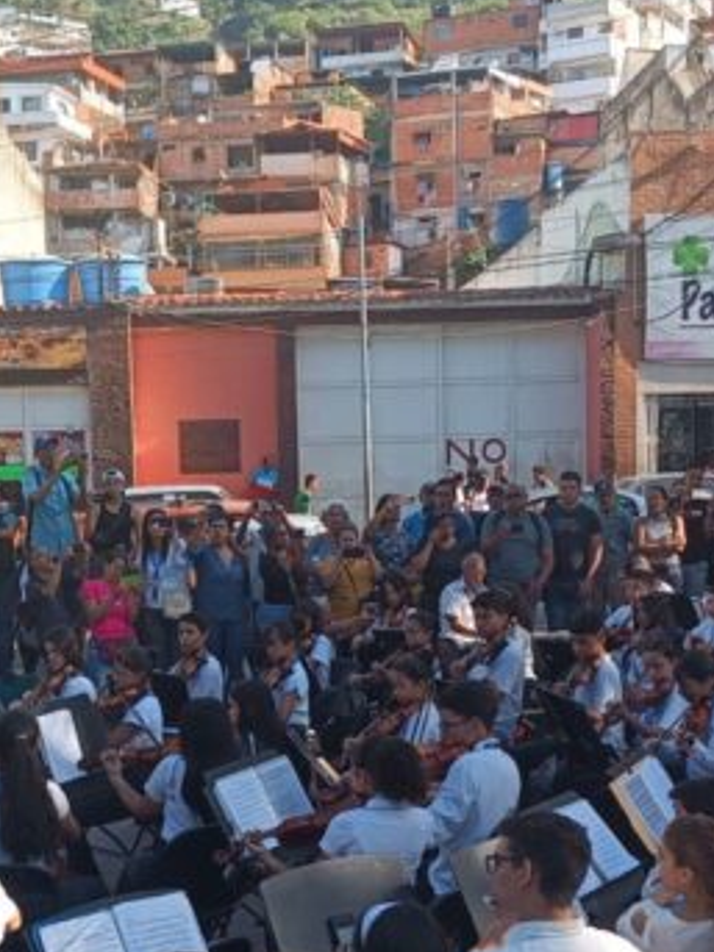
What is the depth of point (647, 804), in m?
6.63
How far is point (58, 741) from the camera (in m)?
8.59
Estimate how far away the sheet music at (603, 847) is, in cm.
620.7
